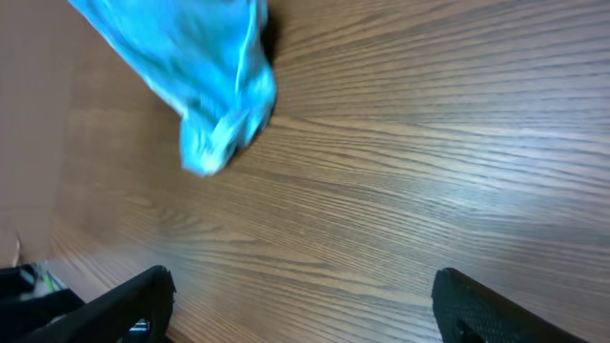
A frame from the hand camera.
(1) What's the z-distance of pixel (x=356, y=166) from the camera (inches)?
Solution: Approximately 13.3 in.
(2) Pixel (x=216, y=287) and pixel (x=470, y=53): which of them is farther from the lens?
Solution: Pixel (x=216, y=287), by depth.
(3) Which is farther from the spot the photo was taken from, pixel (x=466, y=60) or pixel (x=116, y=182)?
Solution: Pixel (x=116, y=182), it's more distant.
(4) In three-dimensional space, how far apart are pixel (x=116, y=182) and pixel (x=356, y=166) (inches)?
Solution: Roughly 21.1 in.
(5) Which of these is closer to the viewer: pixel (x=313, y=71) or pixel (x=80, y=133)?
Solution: Should be pixel (x=313, y=71).
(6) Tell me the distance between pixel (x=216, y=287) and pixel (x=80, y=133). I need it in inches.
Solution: ~23.2 in
